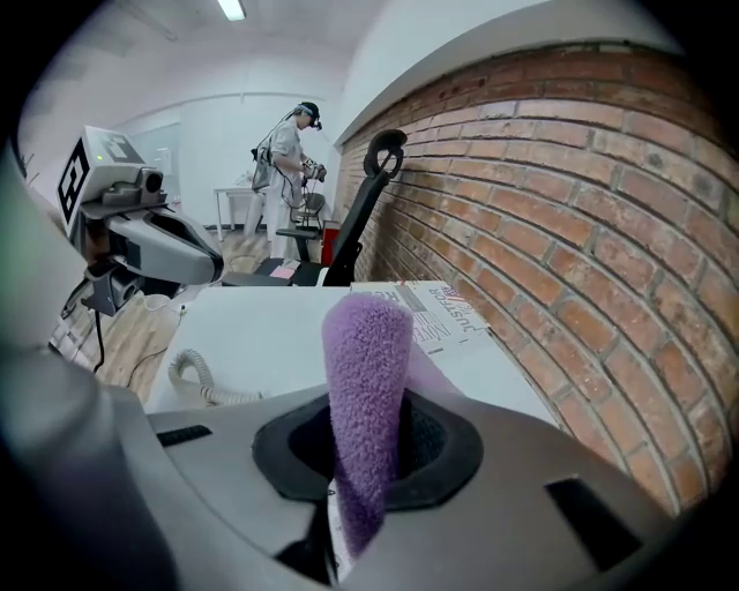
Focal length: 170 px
Could you check if the spot at pixel (412,229) is closer to the camera than 99 centimetres? Reply YES or NO.
=> YES
Guess how far the spot at pixel (244,333) is from the lens. Measure in cm. Digits only.
=> 23.1
Guess how far the spot at pixel (497,299) is from the lens. Measure in cm. Digits only.
=> 33.7
Estimate how far from the lens the spot at pixel (426,326) is. Measure in cm. Digits only.
=> 28.1
